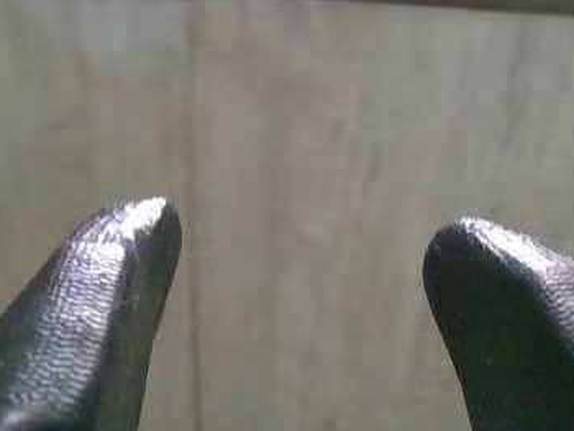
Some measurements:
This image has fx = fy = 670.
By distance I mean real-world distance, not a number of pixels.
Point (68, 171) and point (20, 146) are 2.0 inches apart.
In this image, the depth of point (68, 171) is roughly 25.8 inches.
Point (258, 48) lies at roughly 21.9 inches from the camera.
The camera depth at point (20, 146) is 25.4 inches.
